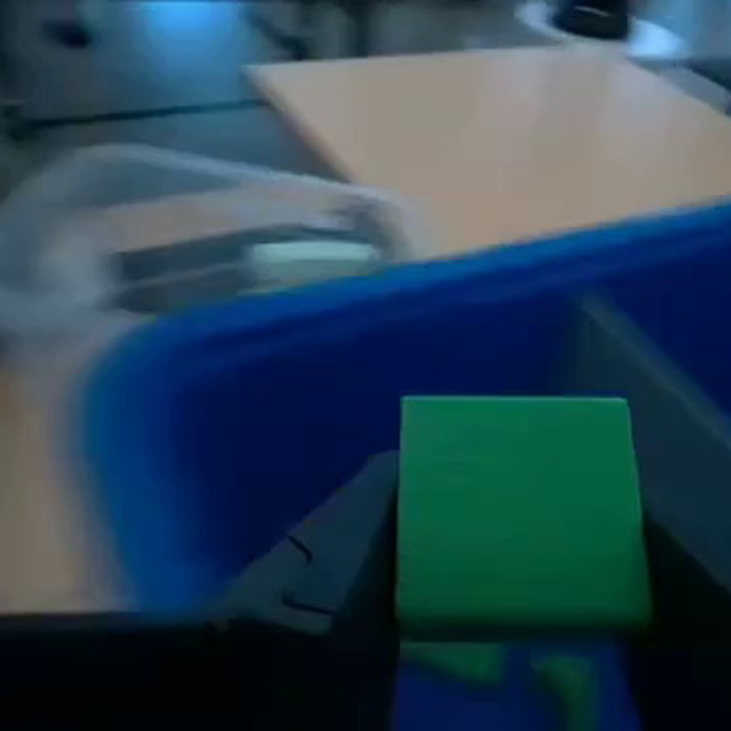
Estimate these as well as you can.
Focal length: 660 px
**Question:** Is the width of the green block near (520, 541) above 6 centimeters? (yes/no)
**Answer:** No

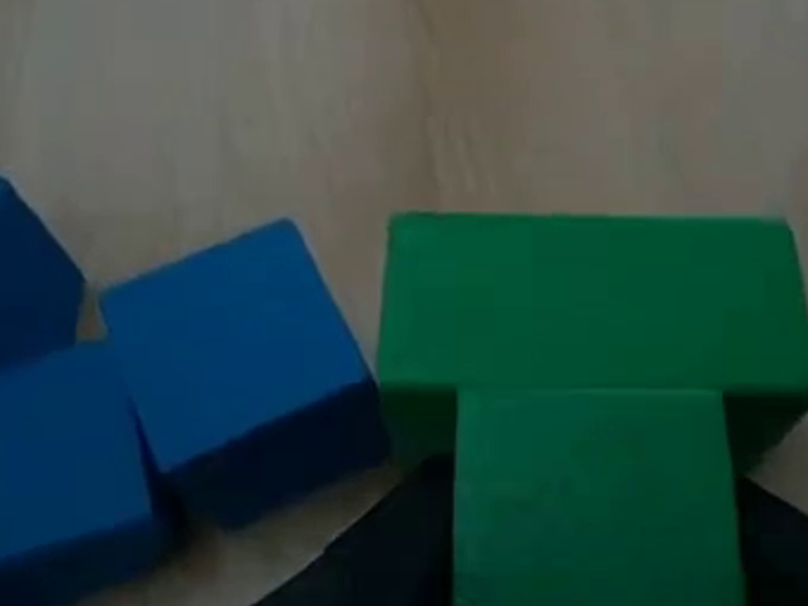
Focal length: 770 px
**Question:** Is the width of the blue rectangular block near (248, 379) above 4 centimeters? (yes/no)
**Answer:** No

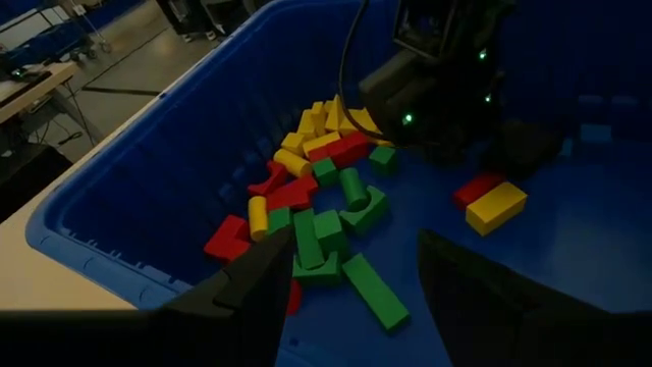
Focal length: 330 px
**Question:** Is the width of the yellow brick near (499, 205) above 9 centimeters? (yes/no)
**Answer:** No

